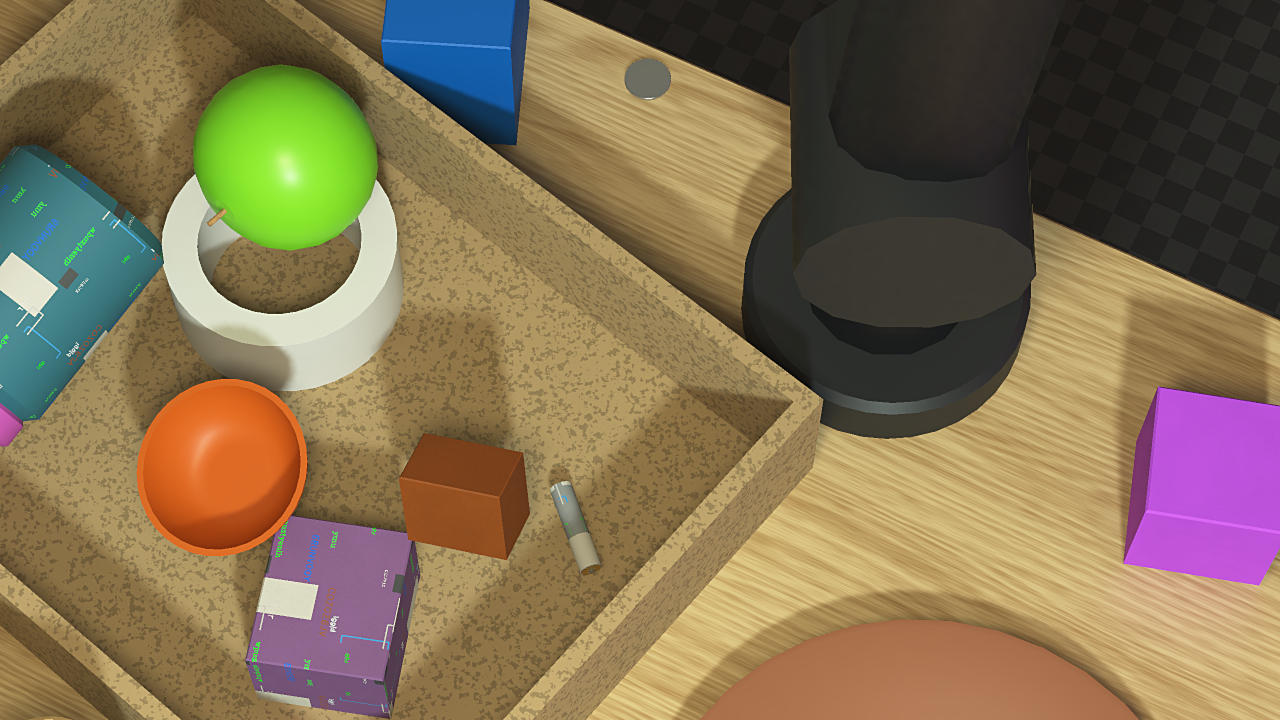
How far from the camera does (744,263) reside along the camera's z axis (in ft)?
4.568

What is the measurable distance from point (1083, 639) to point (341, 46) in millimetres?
440

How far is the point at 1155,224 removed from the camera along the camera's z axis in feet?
7.921

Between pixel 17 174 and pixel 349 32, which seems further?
pixel 349 32

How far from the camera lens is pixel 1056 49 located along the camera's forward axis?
2.488m

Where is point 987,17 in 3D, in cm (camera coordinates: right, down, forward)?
(12.9, -12.7, 107.5)

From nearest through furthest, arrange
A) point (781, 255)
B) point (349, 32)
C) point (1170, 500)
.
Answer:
point (1170, 500), point (781, 255), point (349, 32)

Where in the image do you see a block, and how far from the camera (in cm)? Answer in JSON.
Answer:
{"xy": [465, 496], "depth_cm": 123.6}

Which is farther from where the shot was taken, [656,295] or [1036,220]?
[1036,220]

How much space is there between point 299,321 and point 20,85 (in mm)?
179

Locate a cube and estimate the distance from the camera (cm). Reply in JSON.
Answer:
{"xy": [1206, 487], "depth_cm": 127.5}

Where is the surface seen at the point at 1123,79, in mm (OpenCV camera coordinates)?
(414, -240, 2476)

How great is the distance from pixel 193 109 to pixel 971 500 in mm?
427

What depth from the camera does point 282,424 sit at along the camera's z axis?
127.4cm

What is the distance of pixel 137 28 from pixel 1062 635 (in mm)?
532

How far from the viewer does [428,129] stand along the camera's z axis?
1.342 metres

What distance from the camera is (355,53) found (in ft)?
4.443

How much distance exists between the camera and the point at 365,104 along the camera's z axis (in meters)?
1.375

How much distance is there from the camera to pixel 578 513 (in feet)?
4.334
